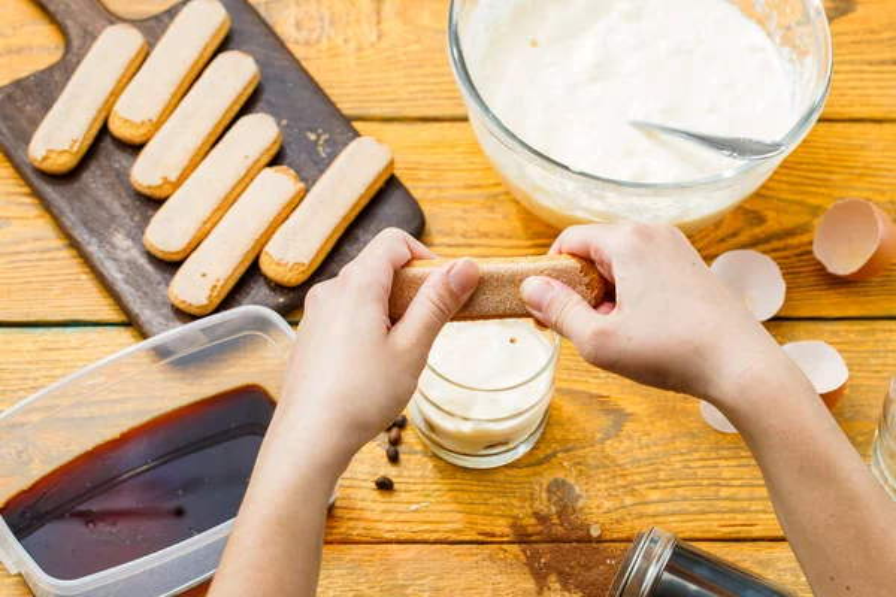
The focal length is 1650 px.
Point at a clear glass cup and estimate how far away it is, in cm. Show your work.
Pixel: (486, 393)
Opposite edges: (436, 454), (538, 329)
Size in the image = sqrt((538 - 436)**2 + (454 - 329)**2) = 161 px
Actual size ~ 9.2 cm
Distance = focal length * actual size / size in the image = 1650 * 9.2 / 161 = 94.3 cm
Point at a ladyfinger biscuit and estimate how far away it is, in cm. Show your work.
Pixel: (501, 284)
Opposite edges: (392, 293), (601, 276)
Size in the image = sqrt((601 - 392)**2 + (293 - 276)**2) = 210 px
Actual size ~ 10.9 cm
Distance = focal length * actual size / size in the image = 1650 * 10.9 / 210 = 85.6 cm
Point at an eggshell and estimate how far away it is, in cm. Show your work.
Pixel: (751, 281)
Opposite edges: (722, 254), (781, 306)
Size in the image = sqrt((781 - 722)**2 + (306 - 254)**2) = 79 px
Actual size ~ 4.9 cm
Distance = focal length * actual size / size in the image = 1650 * 4.9 / 79 = 102.3 cm
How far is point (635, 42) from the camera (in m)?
1.014
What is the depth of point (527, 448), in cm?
97.8
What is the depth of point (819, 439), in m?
0.802
